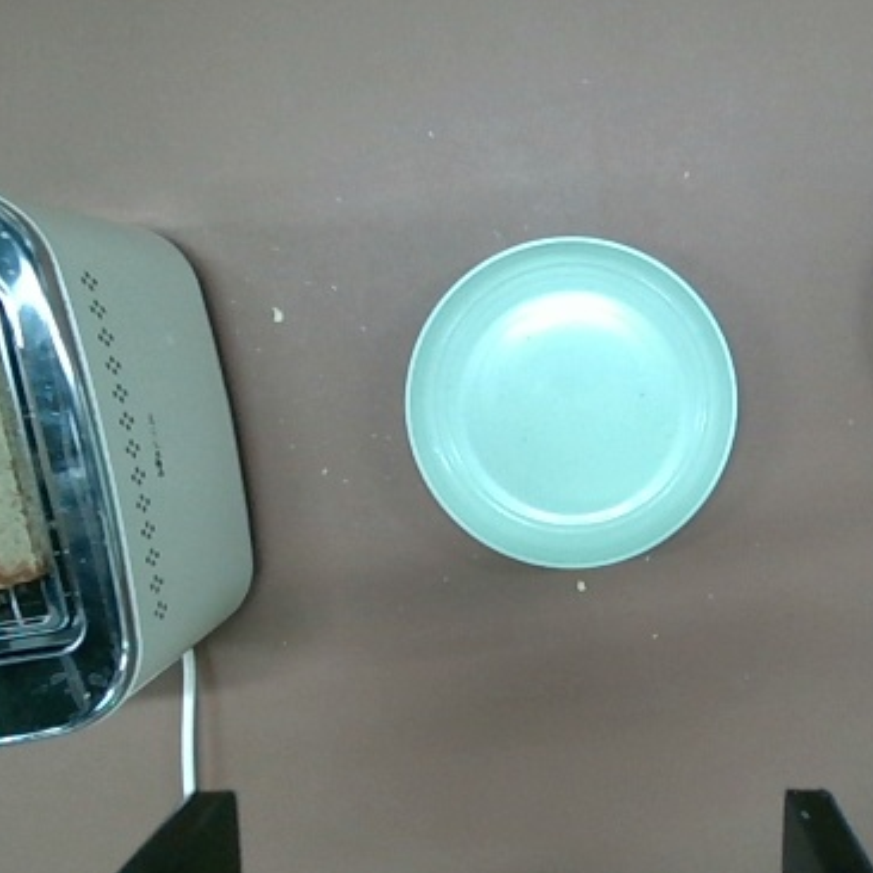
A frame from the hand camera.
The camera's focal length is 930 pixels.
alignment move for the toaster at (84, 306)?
20.9 centimetres to the left and 10.9 centimetres up, then it's aligned.
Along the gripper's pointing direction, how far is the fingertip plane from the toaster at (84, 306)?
Close to 25.9 centimetres.
